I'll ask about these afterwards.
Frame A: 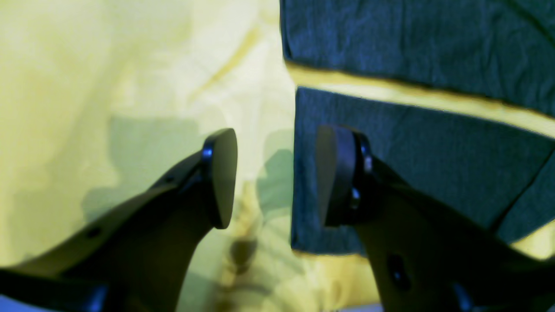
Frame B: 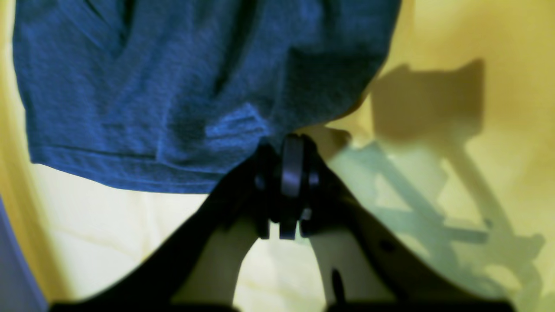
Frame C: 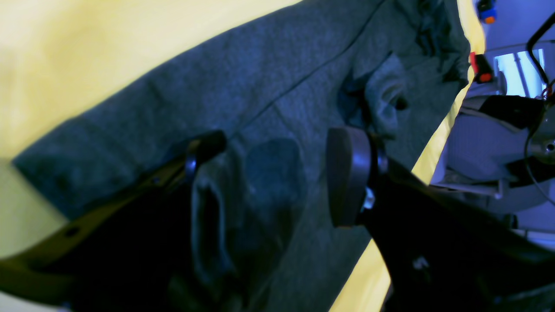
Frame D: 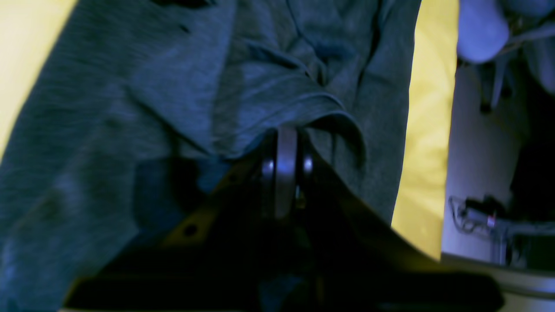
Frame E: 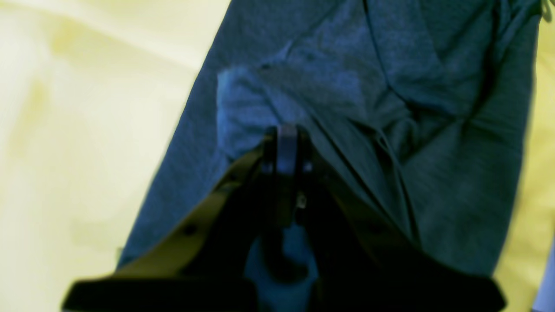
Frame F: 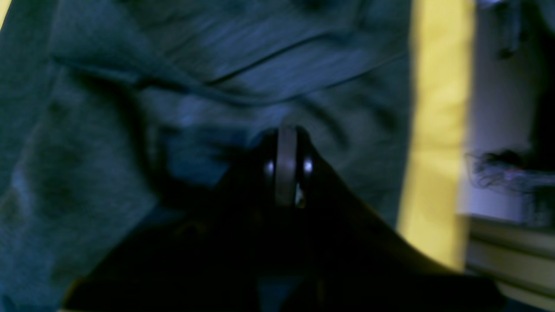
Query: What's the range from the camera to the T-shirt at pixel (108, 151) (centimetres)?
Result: About 9.6 centimetres.
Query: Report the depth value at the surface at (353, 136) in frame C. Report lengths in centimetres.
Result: About 8.5 centimetres.
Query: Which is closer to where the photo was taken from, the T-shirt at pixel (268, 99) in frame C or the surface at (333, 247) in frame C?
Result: The T-shirt at pixel (268, 99) in frame C.
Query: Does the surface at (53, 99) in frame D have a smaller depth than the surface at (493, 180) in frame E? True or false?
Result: True.
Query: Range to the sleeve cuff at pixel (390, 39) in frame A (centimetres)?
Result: About 17.7 centimetres.
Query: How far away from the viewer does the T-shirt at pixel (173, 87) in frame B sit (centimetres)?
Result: About 15.2 centimetres.
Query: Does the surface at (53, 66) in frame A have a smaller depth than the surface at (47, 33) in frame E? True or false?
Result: True.
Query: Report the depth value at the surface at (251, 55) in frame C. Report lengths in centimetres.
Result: About 11.9 centimetres.
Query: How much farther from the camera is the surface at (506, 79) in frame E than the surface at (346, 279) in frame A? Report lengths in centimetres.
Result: 3.8 centimetres.
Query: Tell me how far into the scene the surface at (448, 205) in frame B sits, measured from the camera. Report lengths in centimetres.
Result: About 11.7 centimetres.
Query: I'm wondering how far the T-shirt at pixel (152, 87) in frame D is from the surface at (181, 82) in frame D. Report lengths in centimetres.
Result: About 1.5 centimetres.
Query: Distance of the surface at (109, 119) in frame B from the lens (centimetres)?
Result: About 19.3 centimetres.
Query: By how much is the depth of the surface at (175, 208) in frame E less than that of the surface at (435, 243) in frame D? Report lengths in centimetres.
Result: 7.5 centimetres.
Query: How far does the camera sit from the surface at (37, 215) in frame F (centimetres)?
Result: About 8.4 centimetres.
